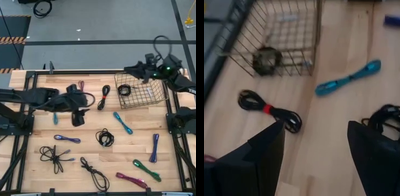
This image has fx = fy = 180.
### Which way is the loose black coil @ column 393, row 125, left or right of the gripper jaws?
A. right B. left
A.

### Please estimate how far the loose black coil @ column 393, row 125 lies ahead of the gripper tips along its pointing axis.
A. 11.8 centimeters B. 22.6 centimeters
B.

